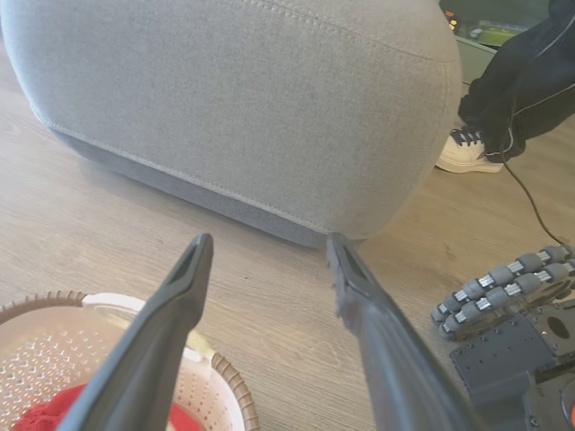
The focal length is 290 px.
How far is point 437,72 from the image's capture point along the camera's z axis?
0.916 feet

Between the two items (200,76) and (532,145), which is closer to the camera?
(200,76)

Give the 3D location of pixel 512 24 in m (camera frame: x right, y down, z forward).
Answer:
(1.049, -0.892, 1.310)

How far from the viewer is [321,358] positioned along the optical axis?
406mm

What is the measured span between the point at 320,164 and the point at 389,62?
120 millimetres

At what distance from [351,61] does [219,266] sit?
0.337m

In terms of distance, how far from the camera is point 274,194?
380 mm

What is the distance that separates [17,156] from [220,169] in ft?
1.419

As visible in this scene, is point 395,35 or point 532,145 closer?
point 395,35

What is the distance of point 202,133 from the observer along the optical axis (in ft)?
1.138

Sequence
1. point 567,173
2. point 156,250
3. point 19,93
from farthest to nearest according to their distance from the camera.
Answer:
point 567,173, point 19,93, point 156,250

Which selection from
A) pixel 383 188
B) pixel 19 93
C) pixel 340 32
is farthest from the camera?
pixel 19 93

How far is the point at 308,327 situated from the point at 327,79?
330mm

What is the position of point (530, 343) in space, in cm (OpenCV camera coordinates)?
(26.2, 13.9, 31.5)

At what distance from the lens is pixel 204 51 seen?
287mm

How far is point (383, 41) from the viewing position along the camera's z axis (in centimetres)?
26.8

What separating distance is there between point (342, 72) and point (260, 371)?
0.360m

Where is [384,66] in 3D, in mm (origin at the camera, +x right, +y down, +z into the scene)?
(90, -138, 269)

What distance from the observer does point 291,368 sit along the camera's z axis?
38.8cm

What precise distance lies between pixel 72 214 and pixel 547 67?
39.19 inches

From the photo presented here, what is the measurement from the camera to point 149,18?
0.929 ft

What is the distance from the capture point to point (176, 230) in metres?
0.481

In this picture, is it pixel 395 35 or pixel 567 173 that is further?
pixel 567 173
